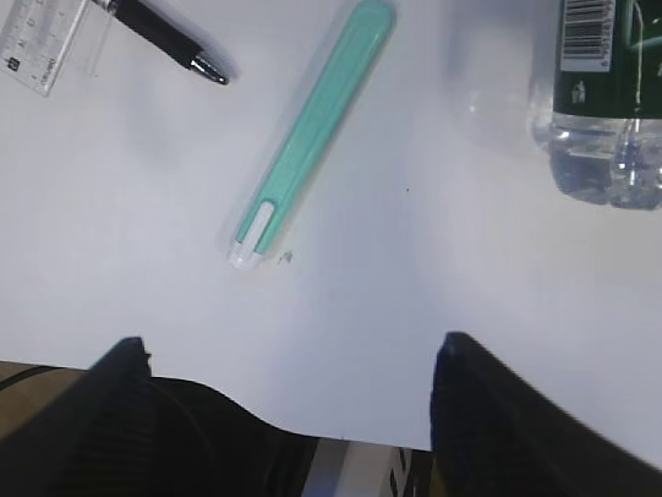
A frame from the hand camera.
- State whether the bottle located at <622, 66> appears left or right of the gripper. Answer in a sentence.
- Compared with the jaws, the bottle located at <622, 66> is off to the right.
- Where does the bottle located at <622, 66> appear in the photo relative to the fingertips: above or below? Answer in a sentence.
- The bottle located at <622, 66> appears above the fingertips in the photo.
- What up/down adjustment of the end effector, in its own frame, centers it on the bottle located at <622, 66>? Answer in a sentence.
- For the arm to point straight at the bottle located at <622, 66>, its up/down shift in the end effector's frame is 1.7 in up.
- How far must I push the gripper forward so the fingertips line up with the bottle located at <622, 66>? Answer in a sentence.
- Along the gripper's pointing direction, the bottle located at <622, 66> lies ahead of the fingertips by 3.0 in.
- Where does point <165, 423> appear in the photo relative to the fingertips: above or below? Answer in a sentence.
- In the photo, point <165, 423> is below the fingertips.
